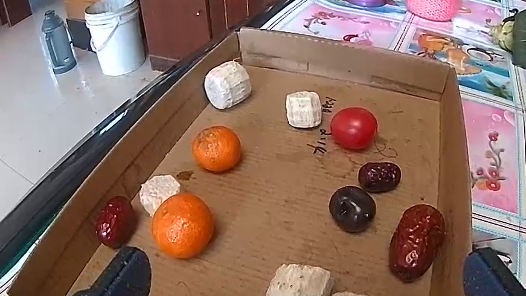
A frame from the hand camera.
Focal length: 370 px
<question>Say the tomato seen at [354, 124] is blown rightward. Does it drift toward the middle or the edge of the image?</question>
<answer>The edge</answer>
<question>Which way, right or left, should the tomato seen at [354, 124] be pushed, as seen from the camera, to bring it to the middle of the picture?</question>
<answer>Left</answer>
